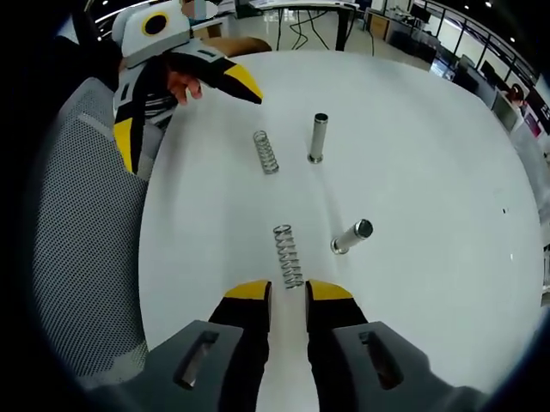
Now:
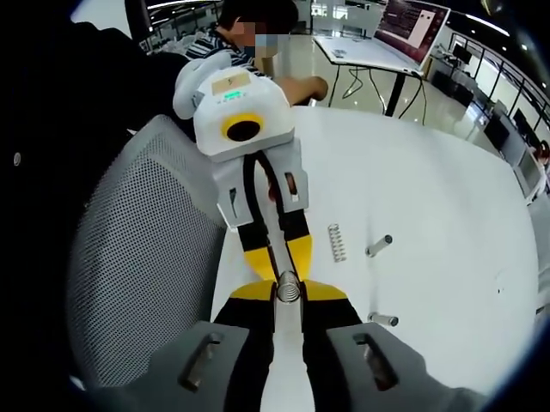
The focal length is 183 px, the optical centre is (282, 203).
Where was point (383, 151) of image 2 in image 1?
[323, 73]
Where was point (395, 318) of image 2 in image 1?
[365, 222]
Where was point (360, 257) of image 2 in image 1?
[302, 166]
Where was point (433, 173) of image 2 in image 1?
[388, 89]
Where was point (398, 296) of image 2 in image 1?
[372, 212]
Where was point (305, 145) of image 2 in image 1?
hidden
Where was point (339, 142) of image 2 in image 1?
[271, 72]
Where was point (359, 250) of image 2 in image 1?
[299, 158]
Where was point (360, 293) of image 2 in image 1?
[310, 210]
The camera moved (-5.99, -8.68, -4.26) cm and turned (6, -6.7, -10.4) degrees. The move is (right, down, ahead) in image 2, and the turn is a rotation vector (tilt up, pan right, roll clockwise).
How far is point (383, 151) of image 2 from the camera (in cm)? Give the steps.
In image 1: (323, 73)
Lens distortion: too large to triangulate
Estimated depth ≈ 32.5 cm
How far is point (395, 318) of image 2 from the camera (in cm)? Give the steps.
In image 1: (365, 222)
Lens distortion: too large to triangulate
Estimated depth ≈ 13.2 cm
